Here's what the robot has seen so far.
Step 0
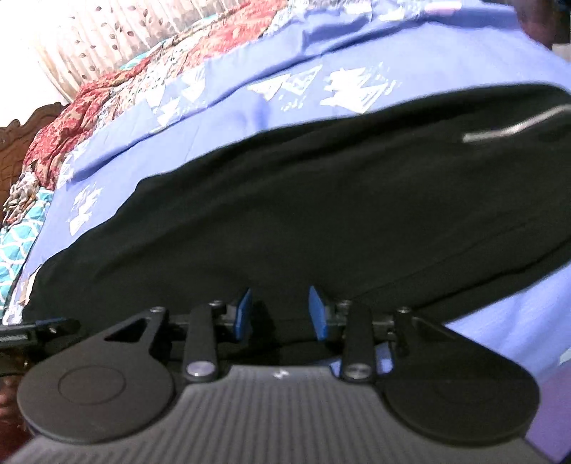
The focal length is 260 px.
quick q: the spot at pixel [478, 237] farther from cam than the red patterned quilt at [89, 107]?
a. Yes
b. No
b. No
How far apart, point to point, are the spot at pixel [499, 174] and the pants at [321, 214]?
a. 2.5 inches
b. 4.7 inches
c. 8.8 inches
b. 4.7 inches
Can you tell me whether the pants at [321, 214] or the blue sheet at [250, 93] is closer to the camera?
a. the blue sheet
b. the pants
b. the pants
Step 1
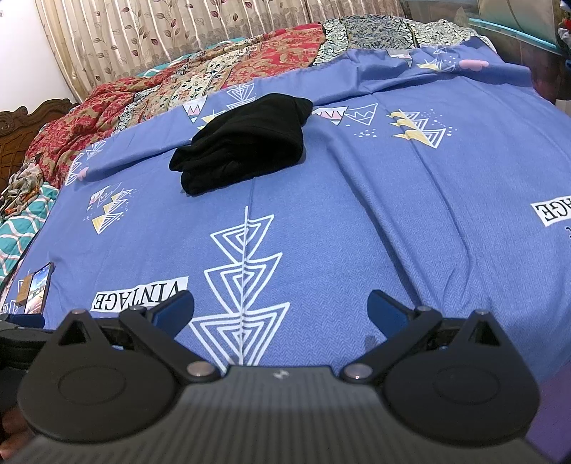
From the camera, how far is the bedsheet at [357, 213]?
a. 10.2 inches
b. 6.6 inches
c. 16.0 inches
a. 10.2 inches
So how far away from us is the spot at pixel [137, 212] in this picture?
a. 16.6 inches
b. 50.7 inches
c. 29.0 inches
a. 16.6 inches
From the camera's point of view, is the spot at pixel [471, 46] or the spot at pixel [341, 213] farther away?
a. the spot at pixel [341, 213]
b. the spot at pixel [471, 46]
b. the spot at pixel [471, 46]
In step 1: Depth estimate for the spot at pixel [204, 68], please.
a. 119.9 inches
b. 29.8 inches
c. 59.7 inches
b. 29.8 inches
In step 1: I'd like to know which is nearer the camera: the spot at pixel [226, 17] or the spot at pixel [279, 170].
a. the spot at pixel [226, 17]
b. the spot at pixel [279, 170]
b. the spot at pixel [279, 170]
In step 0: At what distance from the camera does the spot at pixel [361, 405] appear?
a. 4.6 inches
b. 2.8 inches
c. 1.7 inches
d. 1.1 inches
c. 1.7 inches
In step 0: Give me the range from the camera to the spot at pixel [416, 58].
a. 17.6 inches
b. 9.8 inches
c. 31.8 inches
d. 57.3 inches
b. 9.8 inches
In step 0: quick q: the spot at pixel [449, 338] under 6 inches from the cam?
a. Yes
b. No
a. Yes
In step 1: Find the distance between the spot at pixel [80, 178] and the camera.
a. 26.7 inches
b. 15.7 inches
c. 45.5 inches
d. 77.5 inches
a. 26.7 inches
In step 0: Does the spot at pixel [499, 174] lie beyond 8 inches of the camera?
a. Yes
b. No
b. No
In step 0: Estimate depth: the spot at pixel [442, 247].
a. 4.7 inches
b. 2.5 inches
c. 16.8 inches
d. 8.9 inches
a. 4.7 inches
